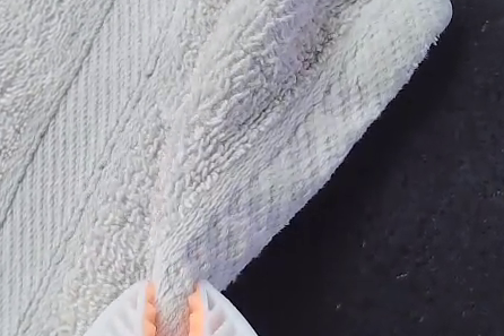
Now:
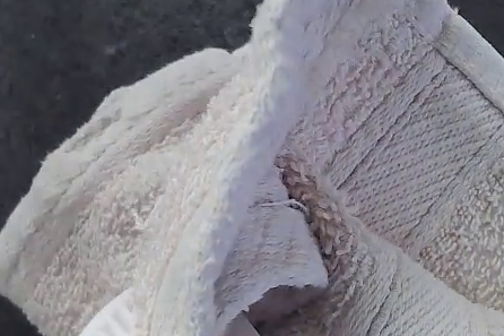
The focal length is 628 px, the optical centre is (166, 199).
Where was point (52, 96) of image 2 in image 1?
out of view
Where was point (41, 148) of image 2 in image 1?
out of view
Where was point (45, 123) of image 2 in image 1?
out of view
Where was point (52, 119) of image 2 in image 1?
out of view
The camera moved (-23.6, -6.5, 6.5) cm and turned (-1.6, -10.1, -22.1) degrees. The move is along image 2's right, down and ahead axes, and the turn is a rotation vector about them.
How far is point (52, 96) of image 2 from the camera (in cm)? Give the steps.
In image 1: out of view, so can't triangulate
Depth ≈ 22.0 cm
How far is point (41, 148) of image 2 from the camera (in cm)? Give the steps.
In image 1: out of view, so can't triangulate
Depth ≈ 21.6 cm
